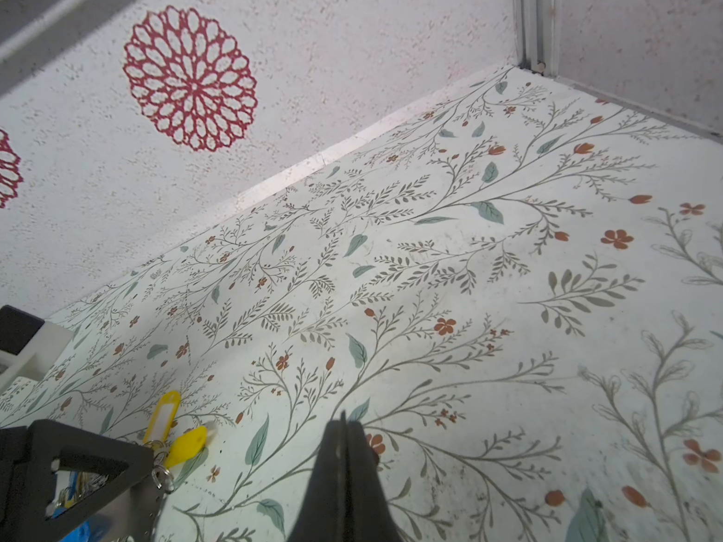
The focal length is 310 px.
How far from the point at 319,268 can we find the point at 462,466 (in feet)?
0.684

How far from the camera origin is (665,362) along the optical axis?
170 millimetres

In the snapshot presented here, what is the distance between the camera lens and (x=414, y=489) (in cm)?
17.7

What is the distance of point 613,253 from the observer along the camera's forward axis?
21.6 cm

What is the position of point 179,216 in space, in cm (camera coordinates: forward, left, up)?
(52.8, 32.2, 9.1)

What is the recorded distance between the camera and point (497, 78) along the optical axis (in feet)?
1.393

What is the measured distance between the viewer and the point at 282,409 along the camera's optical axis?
23.9 centimetres

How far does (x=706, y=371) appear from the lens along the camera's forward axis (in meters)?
0.162

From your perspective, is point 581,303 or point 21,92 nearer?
point 581,303

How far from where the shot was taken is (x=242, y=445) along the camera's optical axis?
233mm

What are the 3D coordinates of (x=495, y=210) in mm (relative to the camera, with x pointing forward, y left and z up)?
(281, -117, 51)

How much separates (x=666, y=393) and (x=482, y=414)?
0.283ft

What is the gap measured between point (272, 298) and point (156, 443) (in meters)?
0.152

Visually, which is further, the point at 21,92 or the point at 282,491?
the point at 21,92

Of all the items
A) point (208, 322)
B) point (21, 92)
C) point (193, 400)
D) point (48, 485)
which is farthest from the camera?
point (21, 92)

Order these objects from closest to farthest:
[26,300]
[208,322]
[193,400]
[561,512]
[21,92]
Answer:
[561,512]
[193,400]
[208,322]
[21,92]
[26,300]

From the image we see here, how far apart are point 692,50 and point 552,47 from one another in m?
0.182

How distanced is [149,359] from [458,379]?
1.102ft

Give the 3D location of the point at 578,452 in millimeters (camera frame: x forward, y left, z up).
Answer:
(161, -106, -83)

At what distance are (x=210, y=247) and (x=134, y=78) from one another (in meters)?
0.234

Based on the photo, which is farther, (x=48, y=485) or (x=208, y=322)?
(x=208, y=322)

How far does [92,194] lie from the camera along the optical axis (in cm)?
47.8

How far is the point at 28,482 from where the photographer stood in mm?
164
